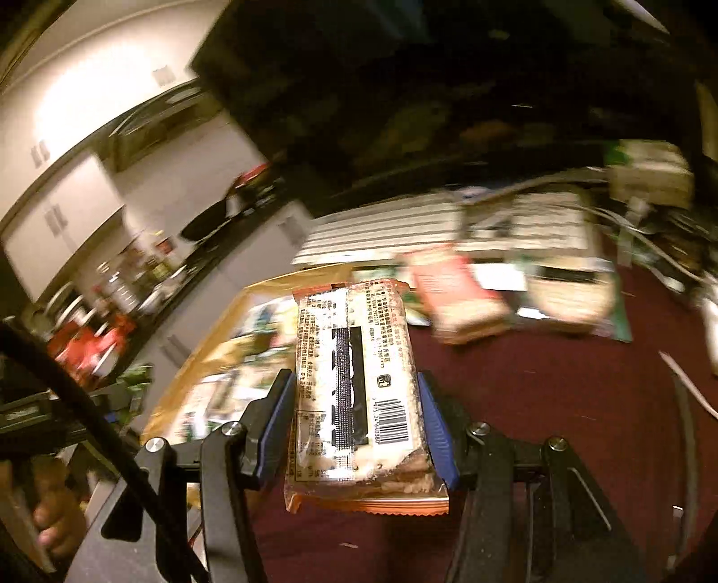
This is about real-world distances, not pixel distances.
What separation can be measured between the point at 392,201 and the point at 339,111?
158 mm

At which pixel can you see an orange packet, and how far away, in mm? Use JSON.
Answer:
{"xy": [453, 300], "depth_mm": 202}

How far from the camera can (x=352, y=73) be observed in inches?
10.26

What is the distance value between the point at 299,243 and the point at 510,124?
1.15m

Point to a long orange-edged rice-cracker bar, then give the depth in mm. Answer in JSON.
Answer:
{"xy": [359, 385], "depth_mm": 105}

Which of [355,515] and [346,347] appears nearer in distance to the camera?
[346,347]

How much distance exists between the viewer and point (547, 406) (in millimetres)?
135

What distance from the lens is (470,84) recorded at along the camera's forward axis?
8.48 inches

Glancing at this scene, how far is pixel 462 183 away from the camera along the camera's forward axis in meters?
0.32

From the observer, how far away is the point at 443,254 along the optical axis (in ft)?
0.82

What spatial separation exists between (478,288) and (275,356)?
0.669 ft

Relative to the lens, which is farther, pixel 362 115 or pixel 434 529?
pixel 362 115

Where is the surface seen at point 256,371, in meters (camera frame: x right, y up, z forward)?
(-0.111, -0.075, 0.287)

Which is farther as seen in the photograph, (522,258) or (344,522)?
(522,258)

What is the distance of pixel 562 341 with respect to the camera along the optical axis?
0.16 m

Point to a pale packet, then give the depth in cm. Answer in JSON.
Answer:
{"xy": [570, 295], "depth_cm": 16.0}

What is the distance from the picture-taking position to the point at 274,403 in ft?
0.28

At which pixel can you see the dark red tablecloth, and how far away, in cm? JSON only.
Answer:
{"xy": [538, 403], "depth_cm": 14.1}

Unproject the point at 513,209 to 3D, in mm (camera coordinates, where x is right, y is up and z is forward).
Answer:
(170, 103, 254)

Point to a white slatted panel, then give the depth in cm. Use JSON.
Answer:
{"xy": [385, 233], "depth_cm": 36.1}

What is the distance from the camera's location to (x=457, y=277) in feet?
0.73

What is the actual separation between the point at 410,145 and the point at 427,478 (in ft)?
1.20
